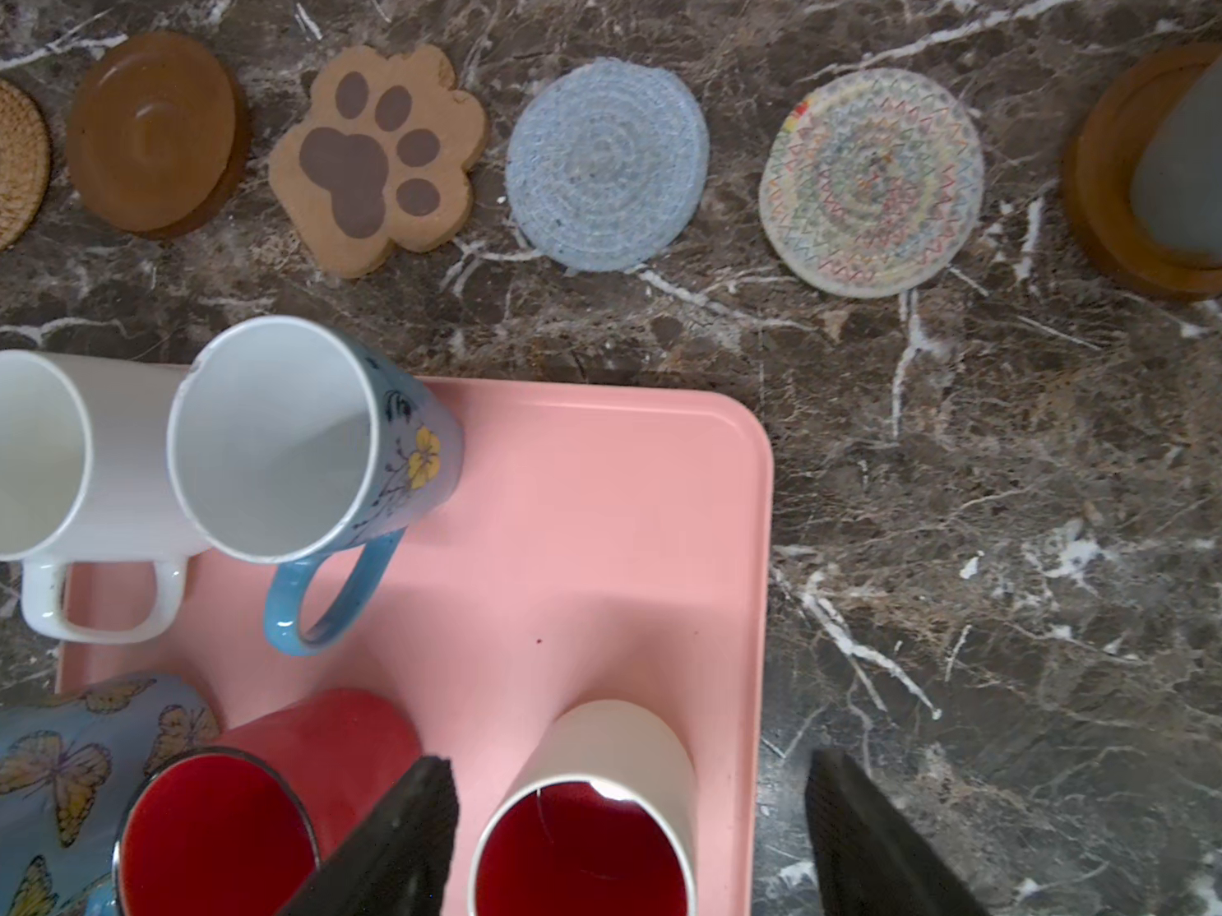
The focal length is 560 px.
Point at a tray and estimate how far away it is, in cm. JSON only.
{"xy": [576, 586], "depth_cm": 28.4}
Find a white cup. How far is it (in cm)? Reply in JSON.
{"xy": [11, 442], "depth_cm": 23.7}
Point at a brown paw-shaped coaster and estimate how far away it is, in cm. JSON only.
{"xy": [383, 148], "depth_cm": 30.4}
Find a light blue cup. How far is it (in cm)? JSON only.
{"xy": [312, 432], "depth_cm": 25.5}
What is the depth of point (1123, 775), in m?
0.254
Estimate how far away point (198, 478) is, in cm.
20.0
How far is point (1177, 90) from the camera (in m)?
0.256
